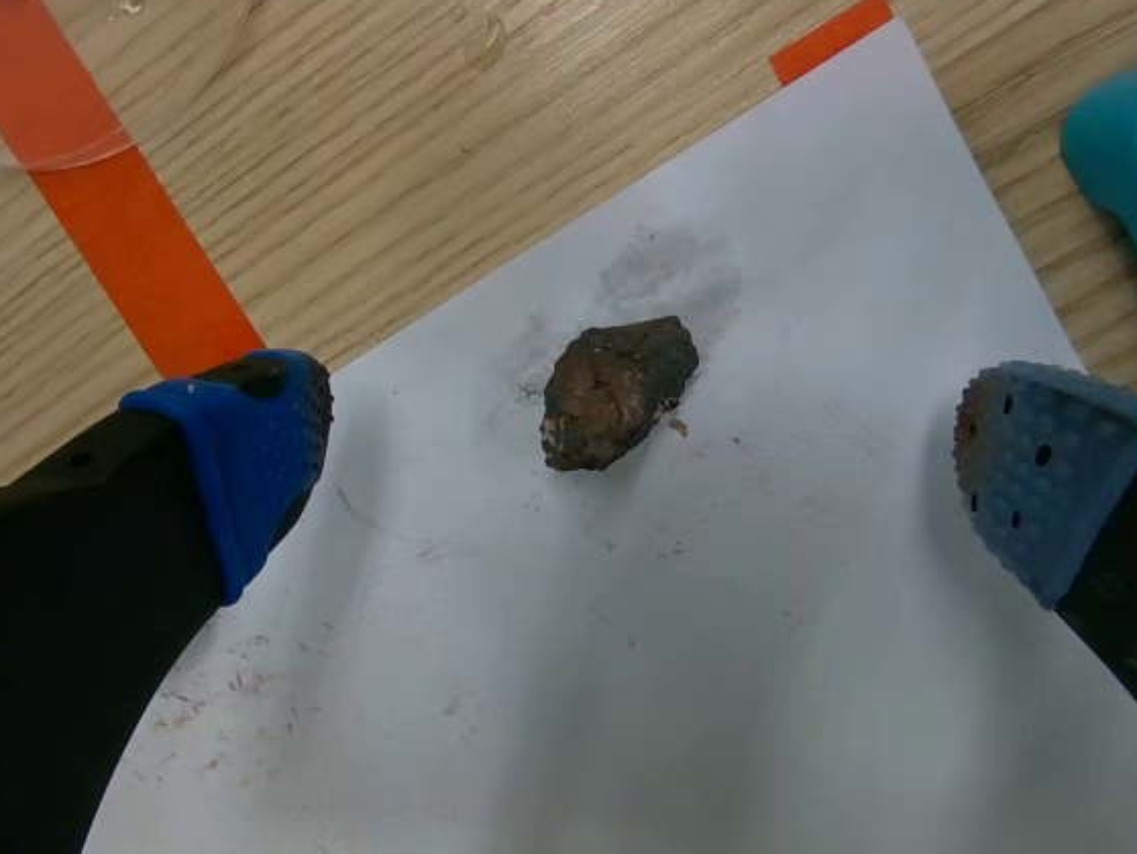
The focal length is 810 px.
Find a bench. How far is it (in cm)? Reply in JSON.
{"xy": [504, 62], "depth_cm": 12.9}
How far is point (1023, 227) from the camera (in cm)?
12.5
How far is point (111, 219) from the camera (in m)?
0.138
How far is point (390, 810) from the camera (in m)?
0.151
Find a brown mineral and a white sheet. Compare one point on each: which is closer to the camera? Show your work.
Brown mineral: at (618, 392), depth ≈ 11.6 cm
White sheet: at (752, 689), depth ≈ 14.1 cm
Depths: 11.6 < 14.1
Closer to the camera: brown mineral
